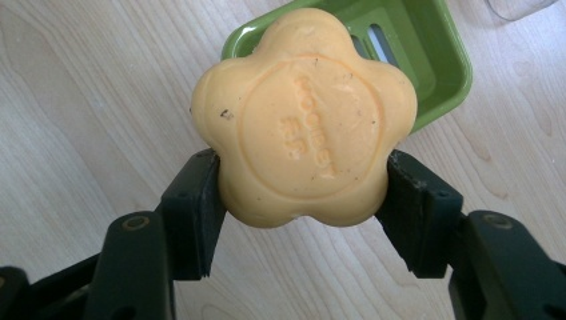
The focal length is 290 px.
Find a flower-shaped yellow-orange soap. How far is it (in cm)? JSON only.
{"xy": [305, 108], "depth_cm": 6.3}
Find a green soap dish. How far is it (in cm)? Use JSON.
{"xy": [403, 32], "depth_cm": 17.4}
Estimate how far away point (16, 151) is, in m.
0.160
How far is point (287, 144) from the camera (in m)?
0.064
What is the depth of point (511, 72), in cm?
21.3
